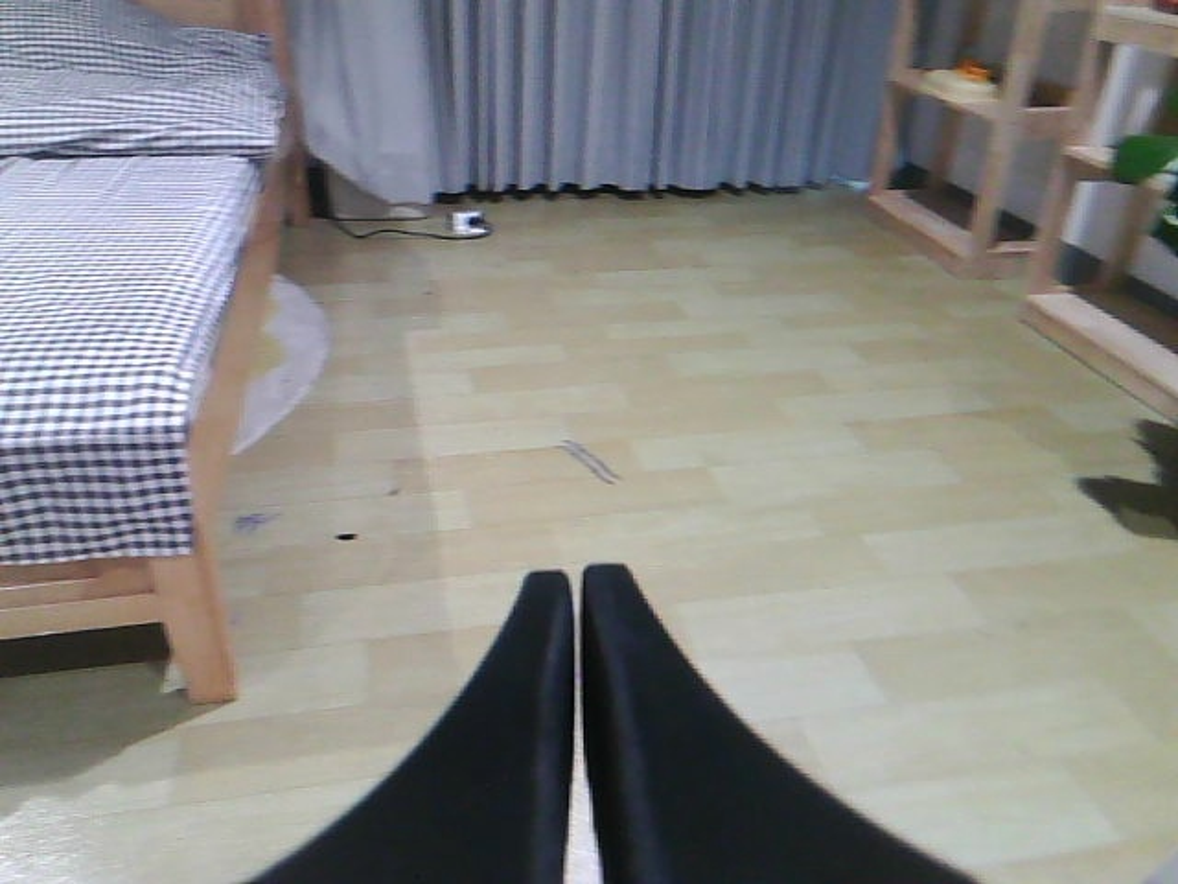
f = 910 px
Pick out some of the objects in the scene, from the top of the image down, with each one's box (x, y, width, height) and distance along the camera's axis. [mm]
wooden bed: [0, 0, 307, 704]; 1160 mm
gray curtain: [293, 0, 603, 201]; 2924 mm
checkered mattress: [0, 0, 283, 157]; 2101 mm
wooden shelf: [869, 0, 226, 278]; 2492 mm
checkered pillow: [0, 0, 269, 79]; 2390 mm
checkered pillow: [0, 66, 282, 92]; 1872 mm
checkered mattress: [0, 157, 260, 407]; 1325 mm
small black object: [306, 160, 29, 59]; 3078 mm
white power strip: [449, 210, 39, 28]; 3028 mm
wooden shelf: [1022, 291, 156, 129]; 2194 mm

